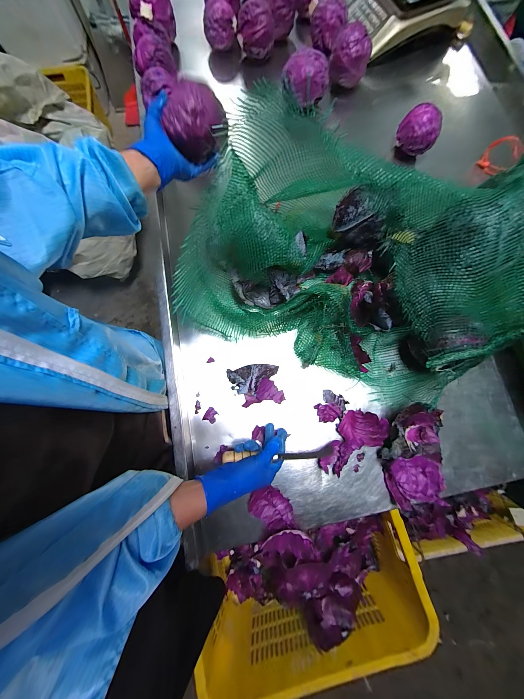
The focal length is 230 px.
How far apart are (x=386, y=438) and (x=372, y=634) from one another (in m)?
0.61

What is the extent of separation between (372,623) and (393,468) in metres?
0.55

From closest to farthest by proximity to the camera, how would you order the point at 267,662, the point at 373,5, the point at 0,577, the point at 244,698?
the point at 0,577 → the point at 244,698 → the point at 267,662 → the point at 373,5

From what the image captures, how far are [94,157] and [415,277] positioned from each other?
54.9cm

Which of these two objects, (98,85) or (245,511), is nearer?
(245,511)

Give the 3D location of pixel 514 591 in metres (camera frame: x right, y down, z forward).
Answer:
(1.146, 1.096, 1.052)

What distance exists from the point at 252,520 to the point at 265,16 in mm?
1248

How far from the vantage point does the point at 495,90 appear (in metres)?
0.74

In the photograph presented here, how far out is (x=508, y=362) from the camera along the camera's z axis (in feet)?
1.68

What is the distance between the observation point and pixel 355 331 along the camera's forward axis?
1.505 ft

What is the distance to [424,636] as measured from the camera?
560 mm

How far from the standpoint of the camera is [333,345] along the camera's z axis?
1.604ft

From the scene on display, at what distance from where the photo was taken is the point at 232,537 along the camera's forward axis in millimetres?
428

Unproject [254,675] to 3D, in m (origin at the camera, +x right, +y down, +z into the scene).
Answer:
(-0.019, 0.853, 0.606)

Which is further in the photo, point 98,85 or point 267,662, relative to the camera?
point 98,85

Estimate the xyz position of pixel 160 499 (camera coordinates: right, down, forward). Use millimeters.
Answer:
(-133, 197, 304)

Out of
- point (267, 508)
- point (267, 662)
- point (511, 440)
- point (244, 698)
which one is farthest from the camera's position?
point (267, 662)

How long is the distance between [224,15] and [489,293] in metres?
1.00

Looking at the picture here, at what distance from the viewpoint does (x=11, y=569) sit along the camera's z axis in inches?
6.37

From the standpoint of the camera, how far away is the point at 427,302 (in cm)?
41.0

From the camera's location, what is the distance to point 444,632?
3.337 ft

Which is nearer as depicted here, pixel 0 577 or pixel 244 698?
pixel 0 577

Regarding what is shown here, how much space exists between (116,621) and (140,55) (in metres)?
1.10
